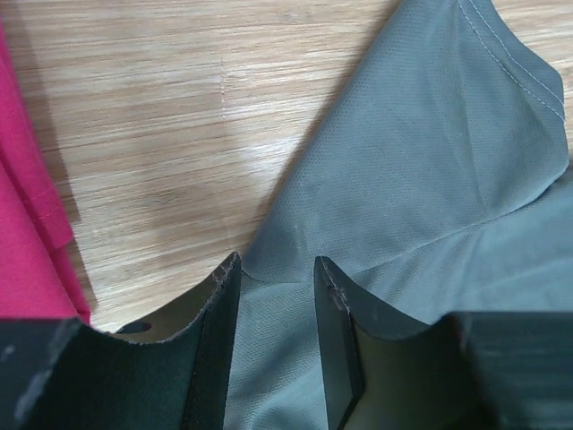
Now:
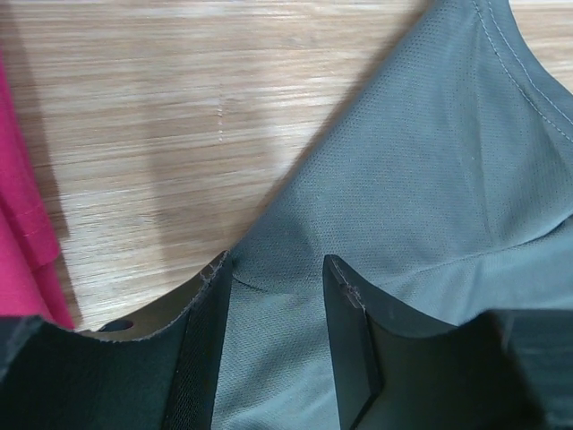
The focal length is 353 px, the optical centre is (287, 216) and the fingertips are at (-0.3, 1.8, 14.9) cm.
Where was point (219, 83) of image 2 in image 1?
[220, 60]
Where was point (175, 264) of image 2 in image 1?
[185, 243]
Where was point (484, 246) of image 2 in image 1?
[478, 217]
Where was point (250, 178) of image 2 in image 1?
[255, 154]
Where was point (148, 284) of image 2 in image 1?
[160, 264]
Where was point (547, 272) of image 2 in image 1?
[537, 238]
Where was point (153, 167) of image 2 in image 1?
[160, 147]
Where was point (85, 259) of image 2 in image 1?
[97, 242]
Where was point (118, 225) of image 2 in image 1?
[128, 206]
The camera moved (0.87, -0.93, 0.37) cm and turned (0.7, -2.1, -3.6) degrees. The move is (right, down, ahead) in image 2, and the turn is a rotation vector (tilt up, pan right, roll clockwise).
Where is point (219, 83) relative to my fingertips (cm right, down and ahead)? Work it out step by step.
In image 1: (220, 60)
Lens distortion: small
With the camera's turn undone = (220, 60) rotated by (-0.7, 2.1, 3.6) degrees = (243, 63)
Parallax in x = 243 - 219 = 24 px
Pixels from centre = 243 - 287 = -44 px
Depth = (focal length * move right - pixels from centre * move ahead) / parallax = (353 * 0.87 - (-44) * 0.37) / 24 = (307.11 - (-16.28)) / 24 = 323.39 / 24 = 13.5 cm
Right of the camera = (x - centre x) * depth / focal length = (219 - 287) * 13.5 / 353 = -2.6 cm
Down from the camera = (y - centre y) * depth / focal length = (83 - 216) * 13.5 / 353 = -5.1 cm
From the fingertips = (right, down, depth) - fingertips = (-2.6, -5.1, 13.5) - (-0.3, 1.8, 14.9) = (-2.3, -6.9, -1.4) cm
Would the fingertips close on that exact spot? no
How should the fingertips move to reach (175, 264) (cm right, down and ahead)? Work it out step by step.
In image 1: (185, 243)
Lens distortion: small
With the camera's turn undone = (185, 243) rotated by (-0.7, 2.1, 3.6) degrees = (197, 241)
Parallax in y = 241 - 264 = -23 px
Pixels from centre = 241 - 216 = 25 px
Depth = (focal length * move down - pixels from centre * move ahead) / parallax = (353 * (-0.93) - 25 * 0.37) / (-23) = (-328.29 - 9.25) / (-23) = -337.54 / (-23) = 14.7 cm
Right of the camera = (x - centre x) * depth / focal length = (175 - 287) * 14.7 / 353 = -4.7 cm
Down from the camera = (y - centre y) * depth / focal length = (264 - 216) * 14.7 / 353 = 2.0 cm
From the fingertips = (right, down, depth) - fingertips = (-4.7, 2.0, 14.7) - (-0.3, 1.8, 14.9) = (-4.4, 0.2, -0.2) cm
Would the fingertips close on that exact spot? maybe
